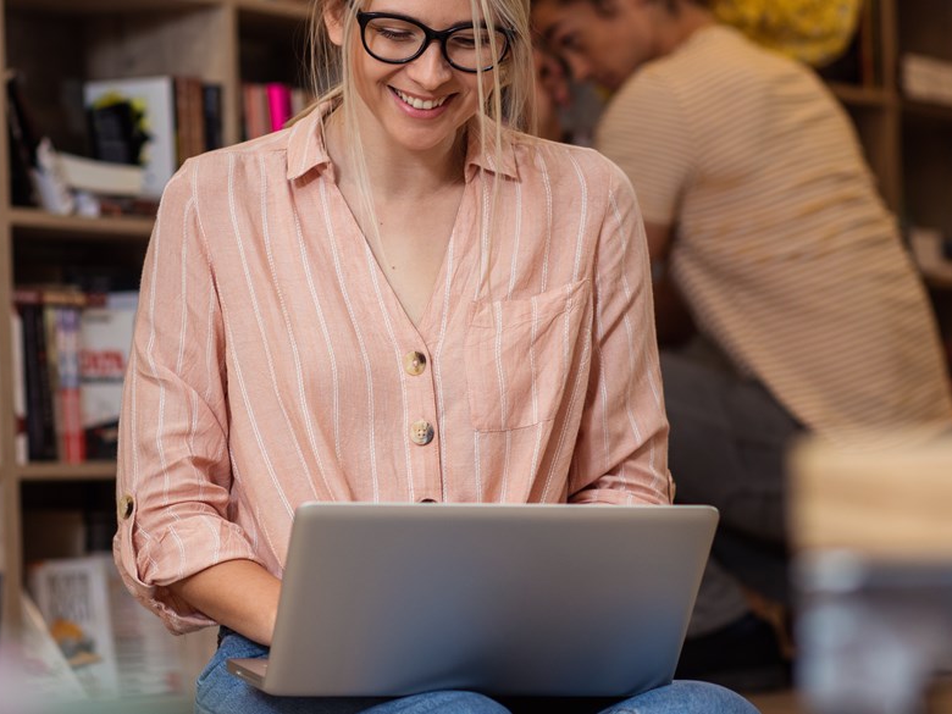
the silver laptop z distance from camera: 2.25 m
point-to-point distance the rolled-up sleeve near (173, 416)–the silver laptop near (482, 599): 0.44 m
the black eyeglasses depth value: 2.61 m
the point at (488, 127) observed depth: 2.69 m
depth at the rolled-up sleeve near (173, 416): 2.57 m
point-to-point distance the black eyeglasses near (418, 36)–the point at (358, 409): 0.34 m
